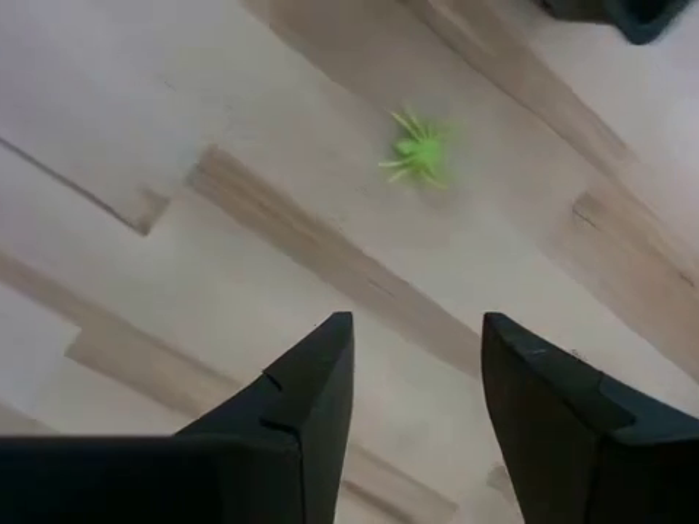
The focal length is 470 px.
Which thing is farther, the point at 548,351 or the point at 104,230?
the point at 104,230

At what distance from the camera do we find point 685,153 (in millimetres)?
186

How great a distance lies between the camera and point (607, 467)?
0.189ft

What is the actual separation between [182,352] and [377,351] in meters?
0.078

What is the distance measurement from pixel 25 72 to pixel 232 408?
0.158m

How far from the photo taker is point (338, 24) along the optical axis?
0.167 meters

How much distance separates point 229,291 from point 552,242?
5.21 inches

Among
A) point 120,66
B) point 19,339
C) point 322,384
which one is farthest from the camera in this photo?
point 19,339

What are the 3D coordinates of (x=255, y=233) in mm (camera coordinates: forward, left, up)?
(182, 35, 11)

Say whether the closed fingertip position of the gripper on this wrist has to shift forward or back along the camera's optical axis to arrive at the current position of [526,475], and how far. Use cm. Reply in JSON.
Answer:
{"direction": "back", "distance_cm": 2.7}

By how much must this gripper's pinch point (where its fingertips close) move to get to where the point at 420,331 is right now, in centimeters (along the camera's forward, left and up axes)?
(8.8, -1.1, -1.1)

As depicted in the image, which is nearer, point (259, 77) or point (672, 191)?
point (259, 77)

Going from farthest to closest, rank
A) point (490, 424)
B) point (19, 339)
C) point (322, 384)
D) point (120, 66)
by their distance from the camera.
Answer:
point (490, 424), point (19, 339), point (120, 66), point (322, 384)

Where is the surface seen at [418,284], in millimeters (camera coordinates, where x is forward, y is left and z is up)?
(191, -28, -9)

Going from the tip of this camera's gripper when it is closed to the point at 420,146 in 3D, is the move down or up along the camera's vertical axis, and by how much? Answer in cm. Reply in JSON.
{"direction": "up", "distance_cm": 6.2}

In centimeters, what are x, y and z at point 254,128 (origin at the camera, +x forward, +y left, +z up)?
(17.3, 3.4, 4.8)

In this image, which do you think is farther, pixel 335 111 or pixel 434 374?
pixel 434 374

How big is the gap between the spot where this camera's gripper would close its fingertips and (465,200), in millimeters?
92

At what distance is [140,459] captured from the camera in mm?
35

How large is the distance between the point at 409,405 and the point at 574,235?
101 millimetres

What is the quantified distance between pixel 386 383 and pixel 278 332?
5.1 centimetres

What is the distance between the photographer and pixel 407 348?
19.8 cm

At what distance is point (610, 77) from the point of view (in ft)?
0.581

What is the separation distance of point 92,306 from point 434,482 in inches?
6.40

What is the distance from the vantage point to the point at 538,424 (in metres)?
0.076

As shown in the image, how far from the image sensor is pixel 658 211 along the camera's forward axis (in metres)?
0.191

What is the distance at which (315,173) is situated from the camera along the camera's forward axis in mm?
178
